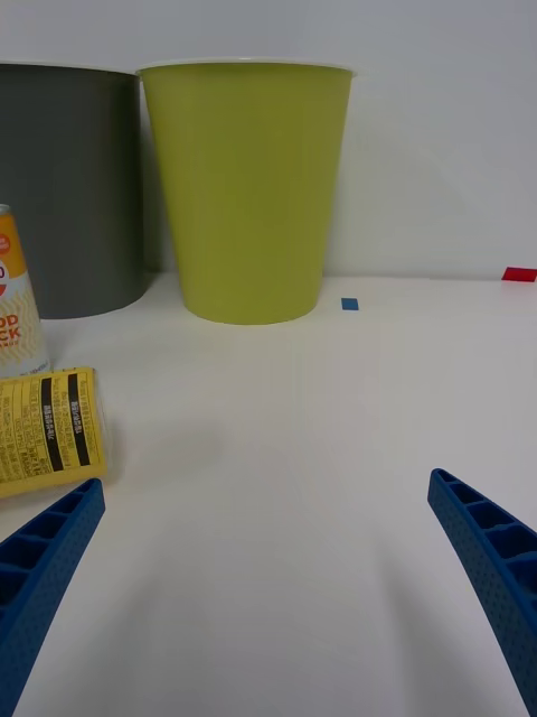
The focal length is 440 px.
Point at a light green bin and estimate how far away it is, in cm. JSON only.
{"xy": [248, 191], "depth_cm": 38.5}
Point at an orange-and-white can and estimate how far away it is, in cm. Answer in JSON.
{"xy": [17, 298], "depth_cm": 31.2}
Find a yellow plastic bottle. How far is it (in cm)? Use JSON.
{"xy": [50, 430], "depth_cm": 22.1}
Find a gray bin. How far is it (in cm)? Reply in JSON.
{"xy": [68, 191], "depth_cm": 40.2}
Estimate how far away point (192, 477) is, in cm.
26.1
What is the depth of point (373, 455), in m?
0.280
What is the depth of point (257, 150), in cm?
36.7
